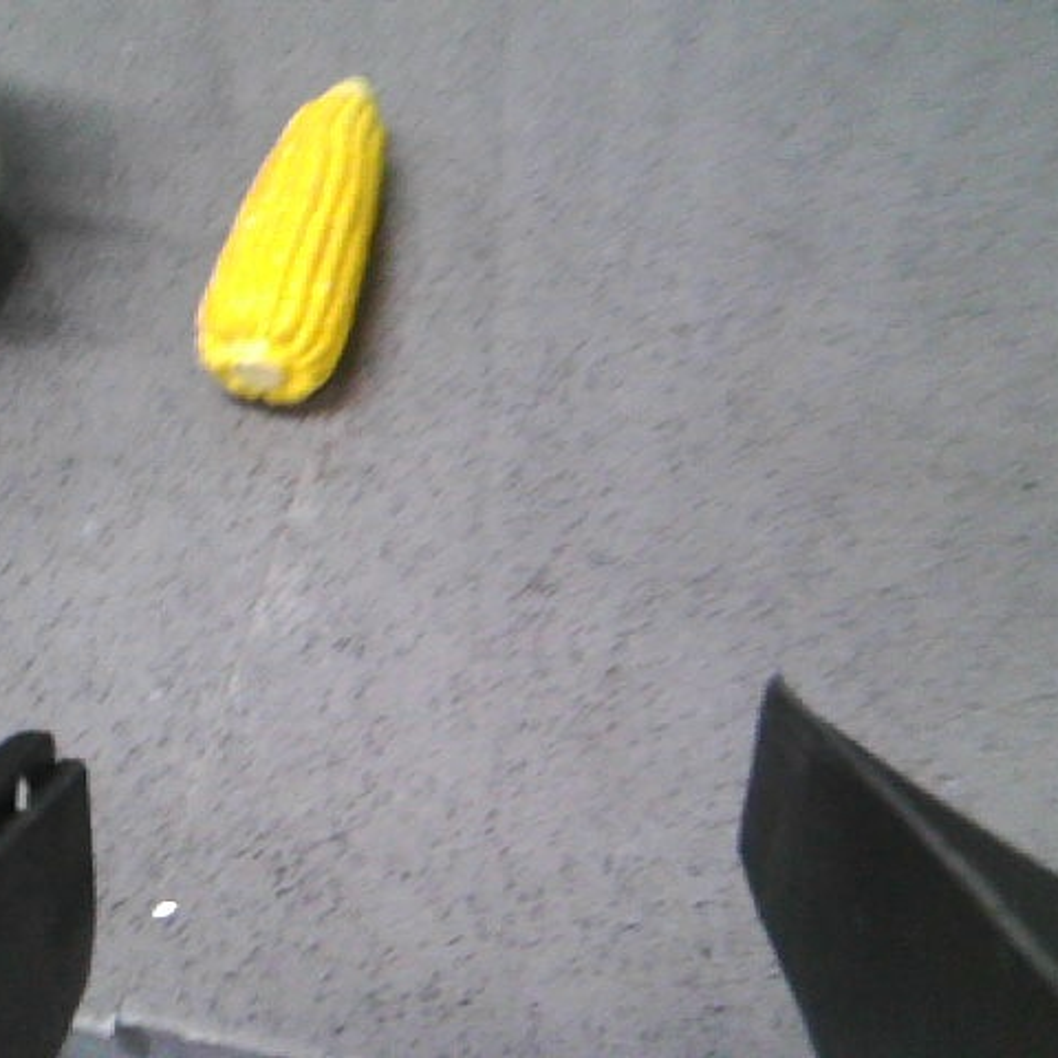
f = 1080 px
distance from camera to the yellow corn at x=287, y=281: 36.4 centimetres.
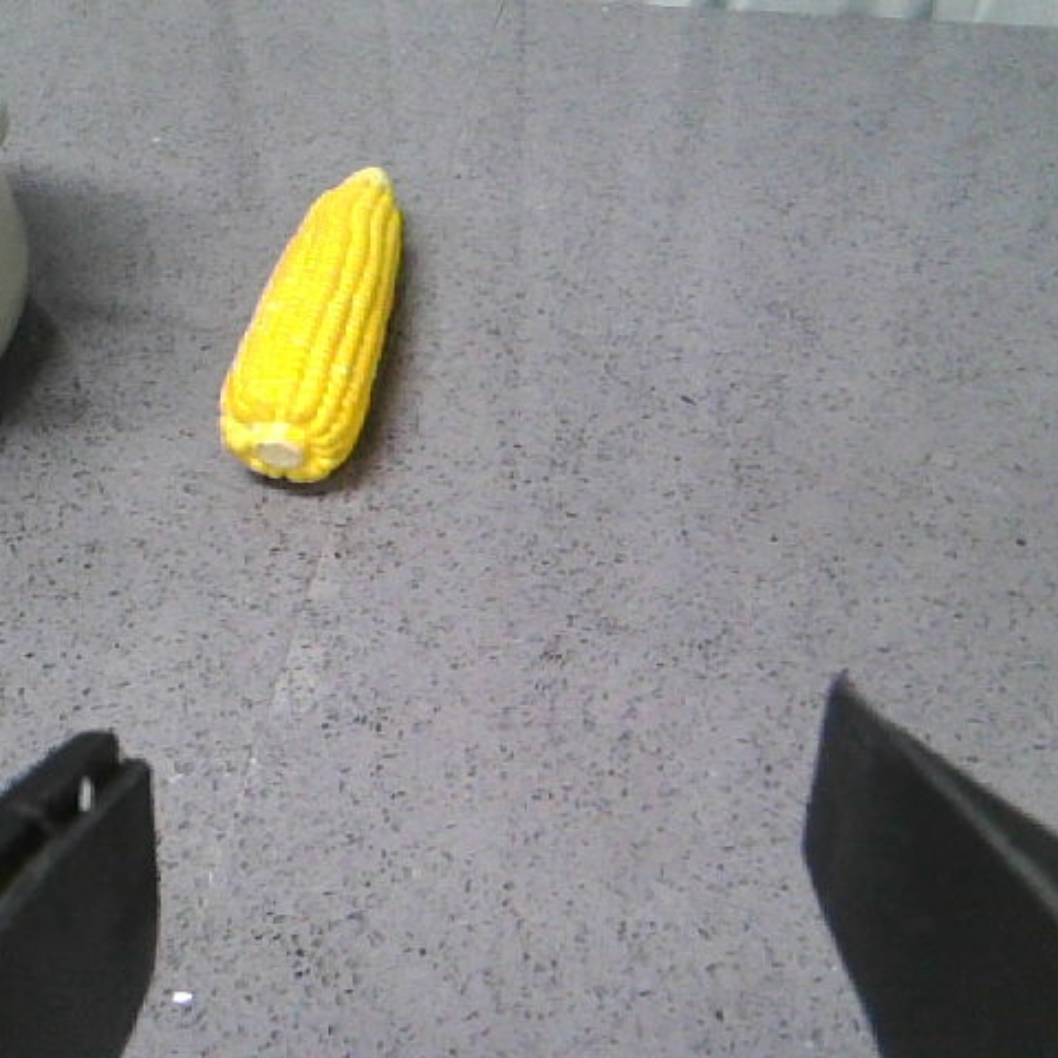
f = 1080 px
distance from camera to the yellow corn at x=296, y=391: 36.8 centimetres.
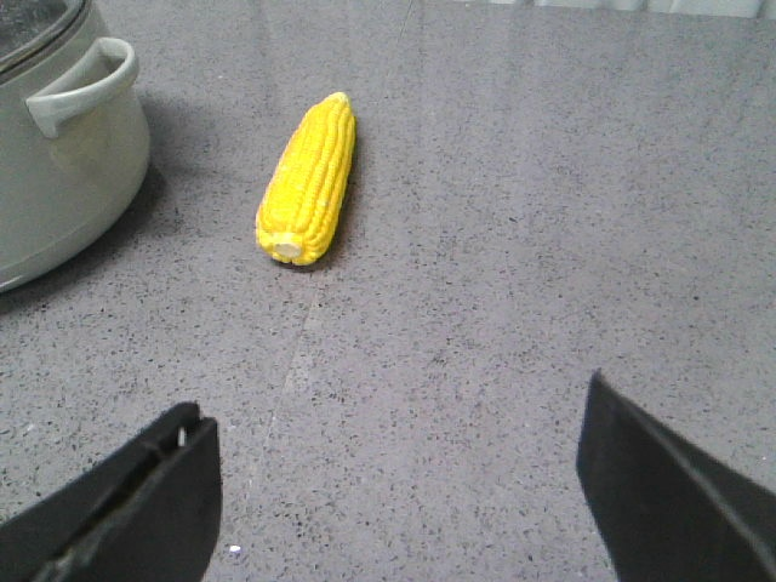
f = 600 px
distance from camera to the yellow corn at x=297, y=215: 36.8 centimetres.
